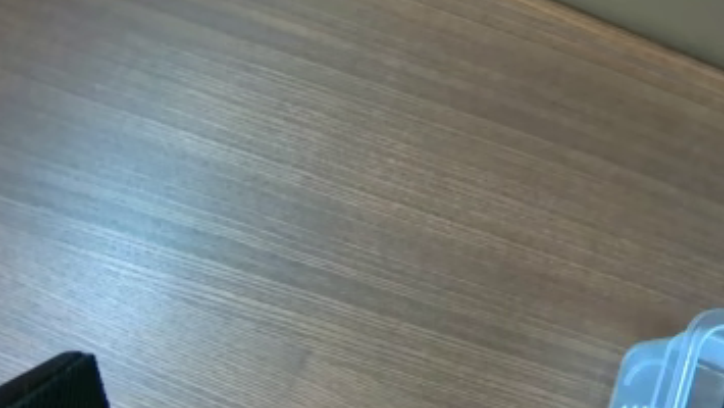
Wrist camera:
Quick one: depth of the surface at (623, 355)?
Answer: 40.1 cm.
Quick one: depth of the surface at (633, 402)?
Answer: 39.4 cm.
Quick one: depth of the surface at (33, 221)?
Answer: 41.5 cm.
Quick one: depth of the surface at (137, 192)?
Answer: 42.1 cm.
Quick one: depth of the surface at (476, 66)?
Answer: 44.4 cm.
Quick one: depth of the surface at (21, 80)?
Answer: 43.6 cm.
